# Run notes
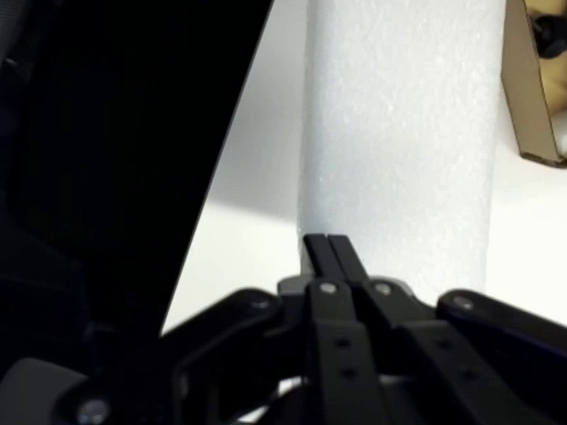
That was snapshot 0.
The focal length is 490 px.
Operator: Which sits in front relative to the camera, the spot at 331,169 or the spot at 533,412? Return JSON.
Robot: {"answer": "spot at 533,412"}
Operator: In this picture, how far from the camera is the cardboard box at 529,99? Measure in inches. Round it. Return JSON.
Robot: {"answer_in": 14}
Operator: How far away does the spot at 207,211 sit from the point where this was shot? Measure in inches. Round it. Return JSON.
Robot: {"answer_in": 14}
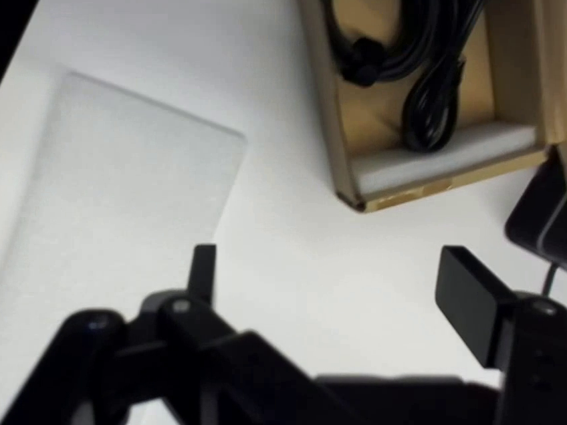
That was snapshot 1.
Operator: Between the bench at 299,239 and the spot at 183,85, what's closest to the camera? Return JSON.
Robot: {"answer": "spot at 183,85"}
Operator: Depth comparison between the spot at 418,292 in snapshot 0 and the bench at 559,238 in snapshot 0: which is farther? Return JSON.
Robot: {"answer": "bench at 559,238 in snapshot 0"}
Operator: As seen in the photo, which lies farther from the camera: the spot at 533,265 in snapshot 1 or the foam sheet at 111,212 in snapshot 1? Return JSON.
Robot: {"answer": "spot at 533,265 in snapshot 1"}
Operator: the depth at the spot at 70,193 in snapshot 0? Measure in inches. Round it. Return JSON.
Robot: {"answer_in": 24}
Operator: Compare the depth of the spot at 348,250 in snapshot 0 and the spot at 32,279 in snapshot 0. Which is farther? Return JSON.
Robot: {"answer": "spot at 32,279 in snapshot 0"}
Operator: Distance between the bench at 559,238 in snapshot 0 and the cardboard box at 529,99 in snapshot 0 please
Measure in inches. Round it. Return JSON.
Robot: {"answer_in": 5}
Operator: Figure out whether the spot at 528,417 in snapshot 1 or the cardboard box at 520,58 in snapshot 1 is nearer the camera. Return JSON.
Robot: {"answer": "spot at 528,417 in snapshot 1"}
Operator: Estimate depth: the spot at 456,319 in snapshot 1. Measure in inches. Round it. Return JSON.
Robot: {"answer_in": 6}
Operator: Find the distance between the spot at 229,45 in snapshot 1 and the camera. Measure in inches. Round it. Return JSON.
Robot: {"answer_in": 12}
